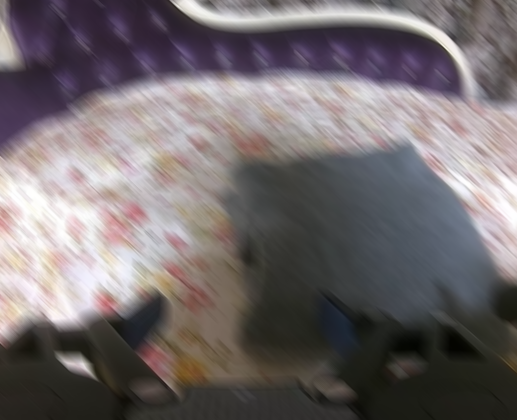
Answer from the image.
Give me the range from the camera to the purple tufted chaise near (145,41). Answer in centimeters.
It's about 64.8 centimeters away.
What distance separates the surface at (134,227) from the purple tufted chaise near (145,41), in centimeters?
58.1 centimeters or so.
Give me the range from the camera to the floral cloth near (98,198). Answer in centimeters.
It's roughly 32.2 centimeters from the lens.
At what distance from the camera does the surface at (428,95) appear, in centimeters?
Its depth is about 62.1 centimeters.
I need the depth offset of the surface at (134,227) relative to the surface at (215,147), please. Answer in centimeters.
Estimated -12.0 centimeters.
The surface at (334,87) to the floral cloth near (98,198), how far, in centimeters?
I get 50.5 centimeters.
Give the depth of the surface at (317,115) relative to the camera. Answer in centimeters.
I'd say 48.9 centimeters.
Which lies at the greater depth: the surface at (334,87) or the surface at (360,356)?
My answer is the surface at (334,87).
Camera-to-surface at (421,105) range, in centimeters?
It's about 56.9 centimeters away.
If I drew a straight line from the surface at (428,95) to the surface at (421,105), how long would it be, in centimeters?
Close to 9.2 centimeters.
